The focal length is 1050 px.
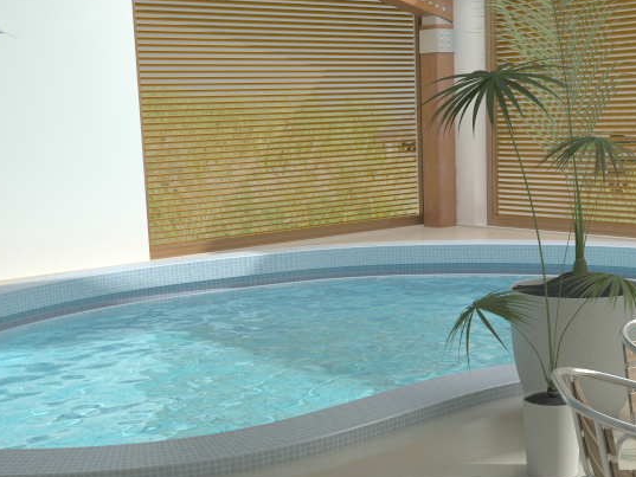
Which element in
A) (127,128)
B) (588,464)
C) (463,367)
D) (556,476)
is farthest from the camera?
(127,128)

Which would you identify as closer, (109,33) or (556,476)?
(556,476)

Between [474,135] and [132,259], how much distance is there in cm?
470

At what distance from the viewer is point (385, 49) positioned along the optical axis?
13.7m

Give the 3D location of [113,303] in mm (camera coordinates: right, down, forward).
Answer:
(-1978, 635, 10244)

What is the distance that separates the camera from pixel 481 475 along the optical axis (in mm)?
4335

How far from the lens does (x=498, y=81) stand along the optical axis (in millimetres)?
3875

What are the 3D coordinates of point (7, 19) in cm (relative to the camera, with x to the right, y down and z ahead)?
(-290, -204, 1015)

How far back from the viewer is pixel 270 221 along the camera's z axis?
1881 cm

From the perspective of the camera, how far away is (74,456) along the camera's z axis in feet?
15.1

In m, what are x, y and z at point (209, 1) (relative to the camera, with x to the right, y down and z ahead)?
(-1.21, -2.65, 12.04)

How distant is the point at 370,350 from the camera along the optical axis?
7840 mm

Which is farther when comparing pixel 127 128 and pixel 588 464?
pixel 127 128

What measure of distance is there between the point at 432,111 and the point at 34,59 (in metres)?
5.13

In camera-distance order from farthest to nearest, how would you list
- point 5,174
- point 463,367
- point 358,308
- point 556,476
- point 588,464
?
point 5,174 > point 358,308 > point 463,367 > point 556,476 > point 588,464

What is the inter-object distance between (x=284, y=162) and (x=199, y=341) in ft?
34.3

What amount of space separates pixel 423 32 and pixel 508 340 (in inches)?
247

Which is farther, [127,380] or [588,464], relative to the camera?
[127,380]

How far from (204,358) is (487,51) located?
6.92 m

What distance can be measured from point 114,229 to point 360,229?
3484 millimetres

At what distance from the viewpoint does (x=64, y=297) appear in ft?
31.9

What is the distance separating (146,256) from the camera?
11205 mm

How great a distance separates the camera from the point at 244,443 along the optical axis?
4662 millimetres
